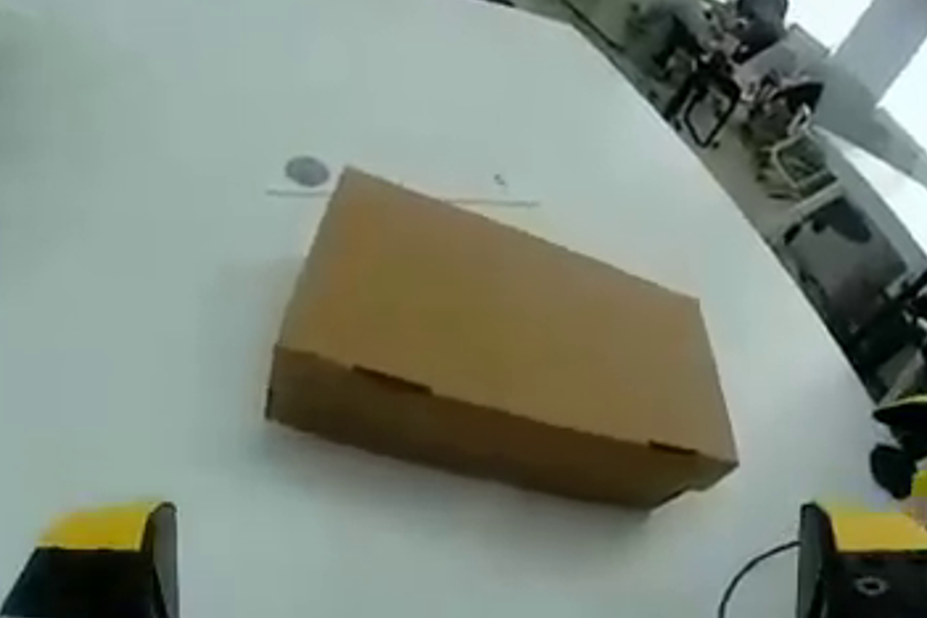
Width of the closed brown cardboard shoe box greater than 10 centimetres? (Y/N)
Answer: Y
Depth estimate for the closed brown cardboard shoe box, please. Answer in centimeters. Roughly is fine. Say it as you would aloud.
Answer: thirty-two centimetres
